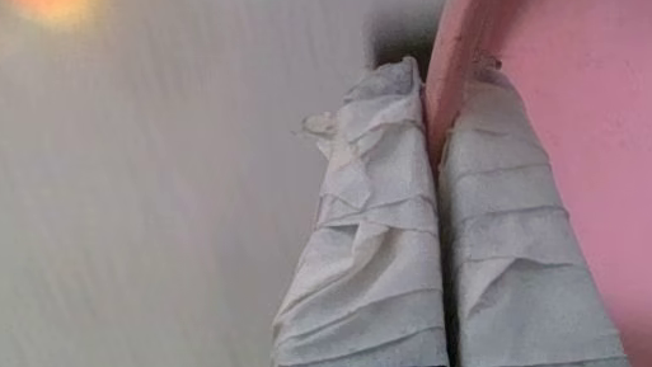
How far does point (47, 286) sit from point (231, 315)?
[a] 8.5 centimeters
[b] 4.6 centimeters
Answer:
a
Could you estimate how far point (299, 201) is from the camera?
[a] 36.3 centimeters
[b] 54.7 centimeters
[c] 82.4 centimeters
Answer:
a
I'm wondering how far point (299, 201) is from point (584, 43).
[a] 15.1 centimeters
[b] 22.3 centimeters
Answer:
b
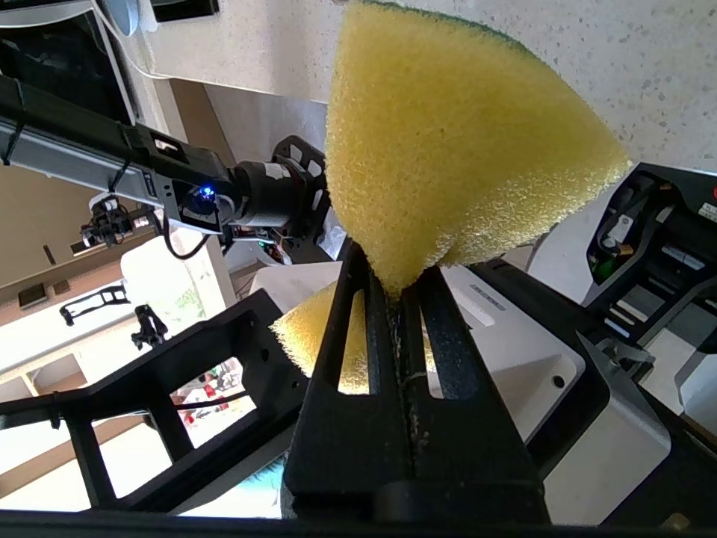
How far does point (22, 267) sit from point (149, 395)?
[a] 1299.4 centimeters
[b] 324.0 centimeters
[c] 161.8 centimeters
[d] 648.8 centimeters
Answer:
b
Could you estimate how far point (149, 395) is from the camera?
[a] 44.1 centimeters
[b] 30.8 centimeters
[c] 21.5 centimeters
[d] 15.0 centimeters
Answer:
b
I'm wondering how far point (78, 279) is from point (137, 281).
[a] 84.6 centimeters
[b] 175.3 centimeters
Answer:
b
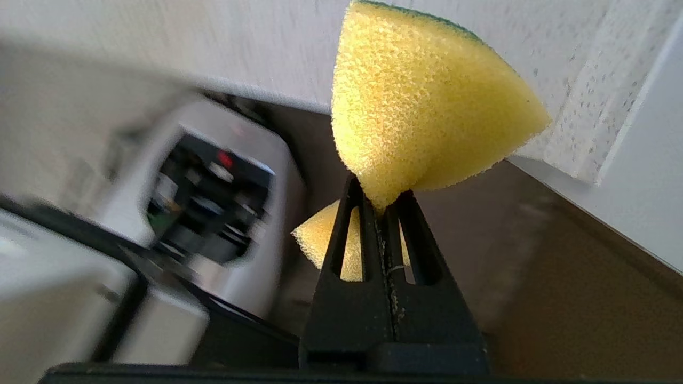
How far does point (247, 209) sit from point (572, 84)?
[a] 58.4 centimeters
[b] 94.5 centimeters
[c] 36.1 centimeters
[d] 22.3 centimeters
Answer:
b
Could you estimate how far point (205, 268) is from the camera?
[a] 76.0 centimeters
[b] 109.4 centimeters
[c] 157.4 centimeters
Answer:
b
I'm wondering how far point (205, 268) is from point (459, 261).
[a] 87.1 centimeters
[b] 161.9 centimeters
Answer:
a
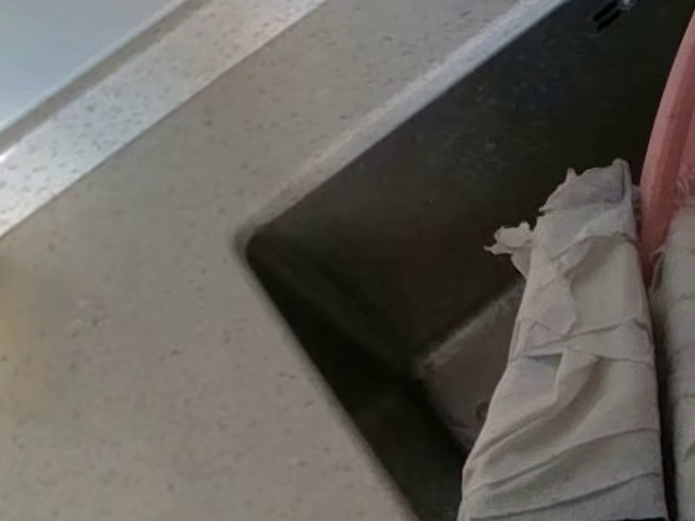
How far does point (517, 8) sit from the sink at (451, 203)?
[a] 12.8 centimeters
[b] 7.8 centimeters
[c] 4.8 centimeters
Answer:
a
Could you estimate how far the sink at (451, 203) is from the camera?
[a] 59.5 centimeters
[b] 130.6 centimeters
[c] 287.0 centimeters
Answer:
a
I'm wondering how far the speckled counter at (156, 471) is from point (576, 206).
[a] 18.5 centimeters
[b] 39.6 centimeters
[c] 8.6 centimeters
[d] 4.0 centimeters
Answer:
b
